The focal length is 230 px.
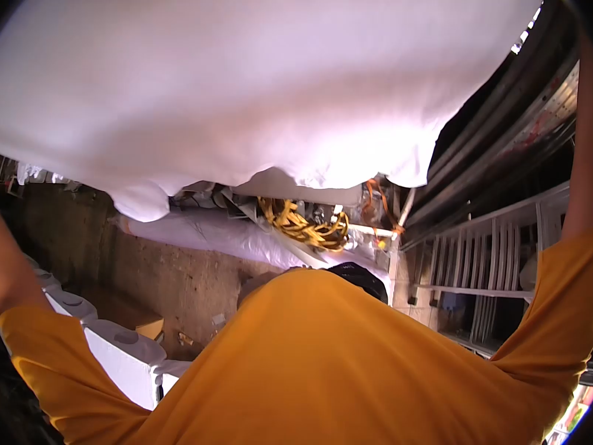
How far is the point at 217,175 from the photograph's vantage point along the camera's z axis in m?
0.450

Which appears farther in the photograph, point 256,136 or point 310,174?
point 310,174

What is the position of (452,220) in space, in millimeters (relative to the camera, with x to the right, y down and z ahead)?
(1021, -9, 1242)

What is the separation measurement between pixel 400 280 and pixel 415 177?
51.18 inches

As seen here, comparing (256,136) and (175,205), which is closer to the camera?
(256,136)

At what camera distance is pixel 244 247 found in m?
1.266

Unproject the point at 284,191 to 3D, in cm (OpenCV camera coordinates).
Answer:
(-3.5, -8.9, 65.9)

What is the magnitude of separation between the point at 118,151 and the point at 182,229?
1.052 m

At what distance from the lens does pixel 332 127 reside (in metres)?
0.304

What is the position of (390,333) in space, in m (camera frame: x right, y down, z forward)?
(0.110, 0.129, 0.228)

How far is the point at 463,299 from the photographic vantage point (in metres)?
1.495

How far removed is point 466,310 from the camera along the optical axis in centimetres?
144.6

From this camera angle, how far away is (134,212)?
376 millimetres

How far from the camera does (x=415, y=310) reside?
1.465 metres

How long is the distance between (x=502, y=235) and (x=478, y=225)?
324 mm

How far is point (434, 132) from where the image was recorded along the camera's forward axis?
28.0 cm

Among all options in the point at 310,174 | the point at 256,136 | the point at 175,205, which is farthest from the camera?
the point at 175,205

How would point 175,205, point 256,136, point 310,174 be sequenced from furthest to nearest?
point 175,205
point 310,174
point 256,136

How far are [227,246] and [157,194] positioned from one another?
89.6 cm

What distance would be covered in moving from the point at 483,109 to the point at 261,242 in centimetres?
127.1

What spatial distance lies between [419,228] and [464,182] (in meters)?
0.736

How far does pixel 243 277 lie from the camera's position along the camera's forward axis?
4.639 feet
